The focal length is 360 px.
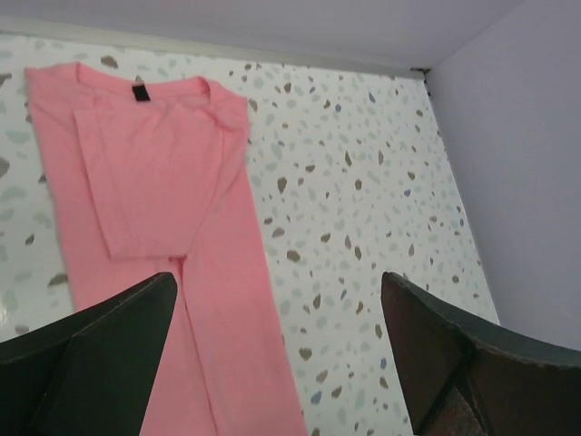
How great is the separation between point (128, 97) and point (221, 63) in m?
0.146

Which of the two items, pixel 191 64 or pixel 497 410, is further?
pixel 191 64

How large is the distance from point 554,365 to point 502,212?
731 mm

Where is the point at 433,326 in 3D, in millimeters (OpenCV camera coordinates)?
(36, 28, 94)

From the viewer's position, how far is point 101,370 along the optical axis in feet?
0.295

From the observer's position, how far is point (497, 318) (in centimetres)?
71.2

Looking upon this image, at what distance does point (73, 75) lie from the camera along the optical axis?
15.60 inches

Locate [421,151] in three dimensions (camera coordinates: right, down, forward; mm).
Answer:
(240, -133, 675)

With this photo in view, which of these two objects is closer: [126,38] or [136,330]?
[136,330]

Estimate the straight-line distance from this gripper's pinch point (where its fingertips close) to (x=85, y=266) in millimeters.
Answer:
298

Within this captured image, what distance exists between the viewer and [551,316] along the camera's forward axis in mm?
635

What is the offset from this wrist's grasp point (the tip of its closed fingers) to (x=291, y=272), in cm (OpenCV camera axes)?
(0.2, 4.5, 32.7)

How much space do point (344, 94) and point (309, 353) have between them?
1.393 ft

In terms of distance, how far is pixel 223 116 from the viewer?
0.467 metres

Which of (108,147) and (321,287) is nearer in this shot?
(108,147)

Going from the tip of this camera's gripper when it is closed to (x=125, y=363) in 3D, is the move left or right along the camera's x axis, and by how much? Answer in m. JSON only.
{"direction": "left", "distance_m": 0.042}

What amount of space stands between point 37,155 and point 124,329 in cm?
35.4

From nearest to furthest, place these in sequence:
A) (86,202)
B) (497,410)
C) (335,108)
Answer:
(497,410), (86,202), (335,108)

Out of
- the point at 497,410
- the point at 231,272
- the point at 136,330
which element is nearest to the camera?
the point at 497,410

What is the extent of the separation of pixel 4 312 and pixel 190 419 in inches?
8.14

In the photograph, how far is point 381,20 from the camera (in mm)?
557

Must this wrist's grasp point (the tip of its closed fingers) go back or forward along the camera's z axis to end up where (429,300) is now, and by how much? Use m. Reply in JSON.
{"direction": "back", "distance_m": 0.041}

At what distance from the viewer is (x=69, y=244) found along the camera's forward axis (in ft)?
1.174

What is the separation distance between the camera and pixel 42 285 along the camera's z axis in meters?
0.338

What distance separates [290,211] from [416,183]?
275mm

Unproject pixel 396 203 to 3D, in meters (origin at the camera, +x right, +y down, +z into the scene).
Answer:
(0.171, -0.031, 0.606)

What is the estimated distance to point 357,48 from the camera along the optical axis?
622 millimetres
